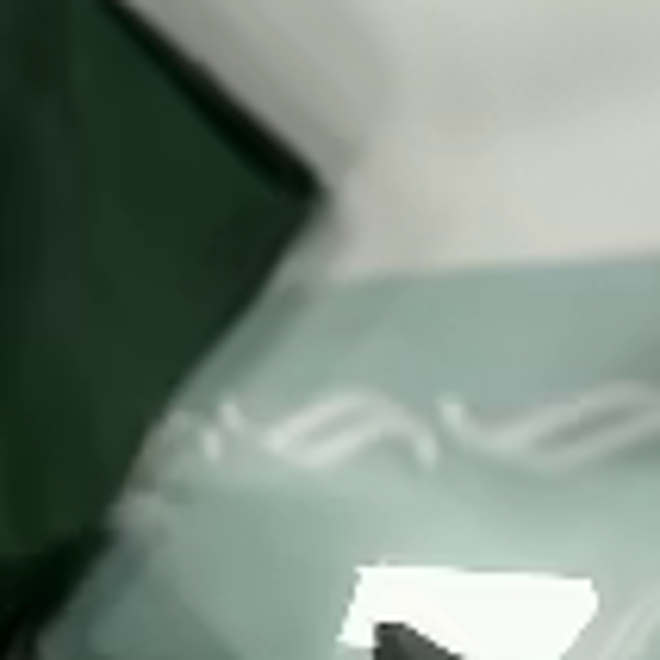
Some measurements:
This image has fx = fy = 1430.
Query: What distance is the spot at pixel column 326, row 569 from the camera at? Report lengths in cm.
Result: 21.3 cm
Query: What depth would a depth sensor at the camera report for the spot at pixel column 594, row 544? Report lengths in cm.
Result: 18.4 cm
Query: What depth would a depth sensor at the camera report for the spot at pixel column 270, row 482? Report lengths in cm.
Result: 21.0 cm
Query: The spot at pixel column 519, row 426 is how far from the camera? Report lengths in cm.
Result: 18.2 cm
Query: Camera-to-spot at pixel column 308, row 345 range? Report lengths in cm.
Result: 19.4 cm
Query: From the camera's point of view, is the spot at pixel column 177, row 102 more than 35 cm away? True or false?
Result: False
